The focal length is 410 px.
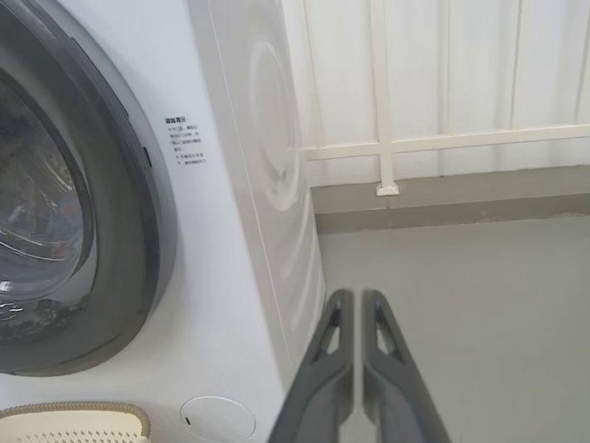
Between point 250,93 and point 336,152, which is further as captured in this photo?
point 336,152

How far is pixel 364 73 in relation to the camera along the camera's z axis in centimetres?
108.1

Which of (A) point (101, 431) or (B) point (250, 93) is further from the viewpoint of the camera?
(A) point (101, 431)

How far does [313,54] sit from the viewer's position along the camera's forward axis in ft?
3.58

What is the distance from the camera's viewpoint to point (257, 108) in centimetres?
49.0

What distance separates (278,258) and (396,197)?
2.306ft

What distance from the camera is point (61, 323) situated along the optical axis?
1.561ft

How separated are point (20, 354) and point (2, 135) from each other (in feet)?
0.82

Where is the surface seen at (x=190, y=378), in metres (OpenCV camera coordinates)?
(-0.132, 0.200, 0.526)

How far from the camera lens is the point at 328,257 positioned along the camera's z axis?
103.4 cm

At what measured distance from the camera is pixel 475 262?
2.917 ft

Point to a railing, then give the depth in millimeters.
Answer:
(559, 131), 997 millimeters

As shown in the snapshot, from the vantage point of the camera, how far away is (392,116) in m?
1.13

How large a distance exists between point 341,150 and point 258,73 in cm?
63.0

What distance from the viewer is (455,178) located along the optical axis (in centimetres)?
118.0

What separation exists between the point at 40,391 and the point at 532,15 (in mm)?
1257

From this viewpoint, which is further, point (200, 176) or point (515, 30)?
point (515, 30)

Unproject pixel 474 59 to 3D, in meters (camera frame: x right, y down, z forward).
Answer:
(0.468, -0.424, 1.022)
